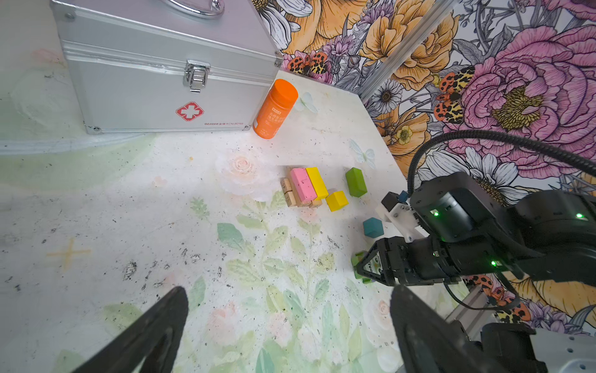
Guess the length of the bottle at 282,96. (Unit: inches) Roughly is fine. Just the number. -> 5
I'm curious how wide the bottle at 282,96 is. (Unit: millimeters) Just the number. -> 49
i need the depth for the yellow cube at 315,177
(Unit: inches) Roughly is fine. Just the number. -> 16
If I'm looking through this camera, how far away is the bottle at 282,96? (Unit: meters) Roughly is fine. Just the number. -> 0.38
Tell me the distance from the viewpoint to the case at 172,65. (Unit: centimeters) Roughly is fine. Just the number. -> 26
